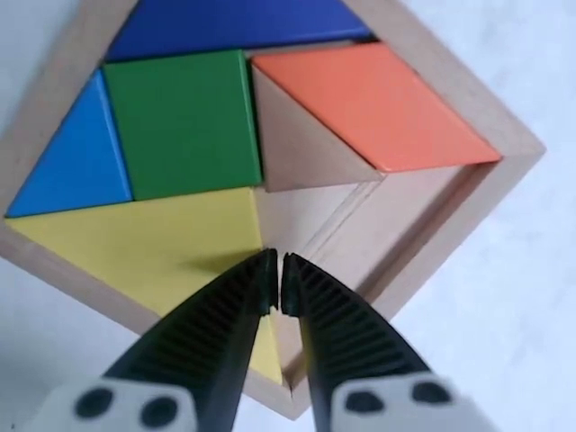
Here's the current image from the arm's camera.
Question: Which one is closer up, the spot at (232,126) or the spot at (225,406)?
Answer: the spot at (225,406)

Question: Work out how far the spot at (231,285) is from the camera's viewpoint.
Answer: around 109 millimeters

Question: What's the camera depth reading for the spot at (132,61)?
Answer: around 106 millimeters

